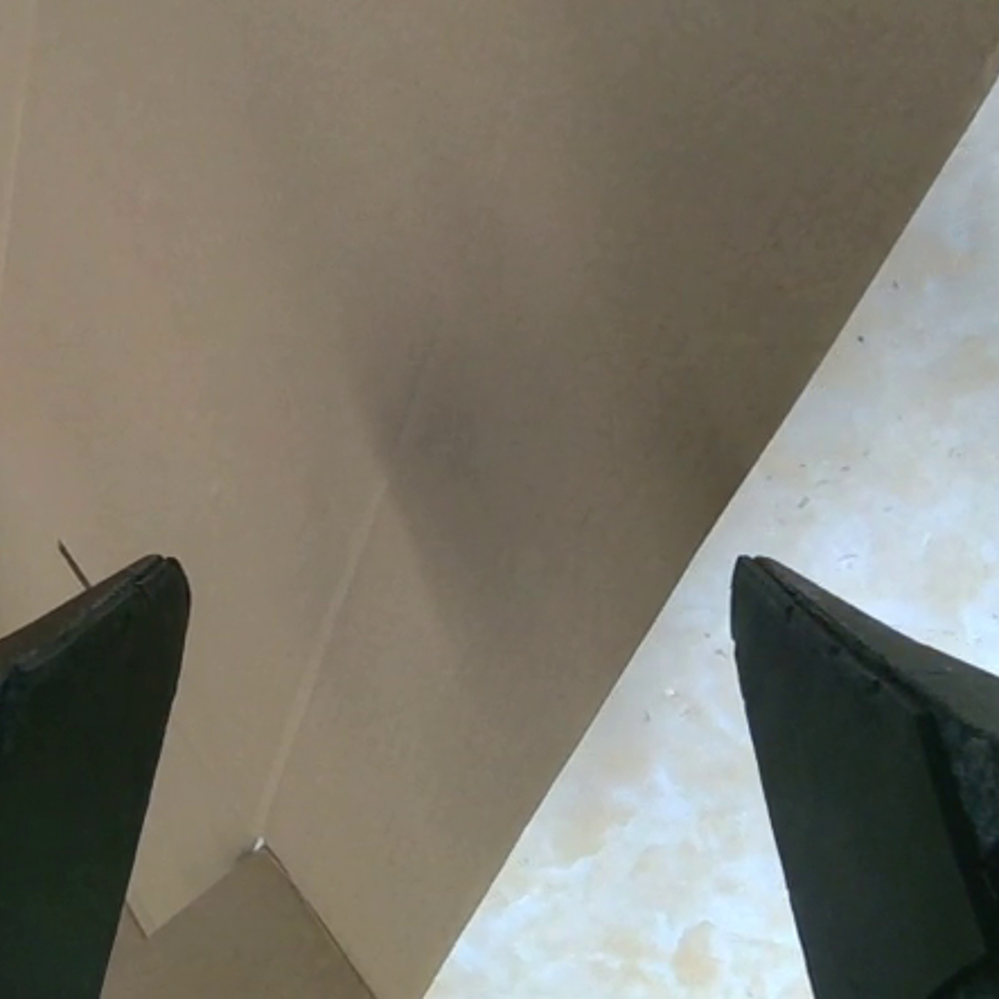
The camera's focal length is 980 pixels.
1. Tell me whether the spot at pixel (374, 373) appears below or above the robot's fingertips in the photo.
above
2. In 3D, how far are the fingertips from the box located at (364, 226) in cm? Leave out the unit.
7.6
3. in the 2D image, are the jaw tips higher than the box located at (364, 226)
no
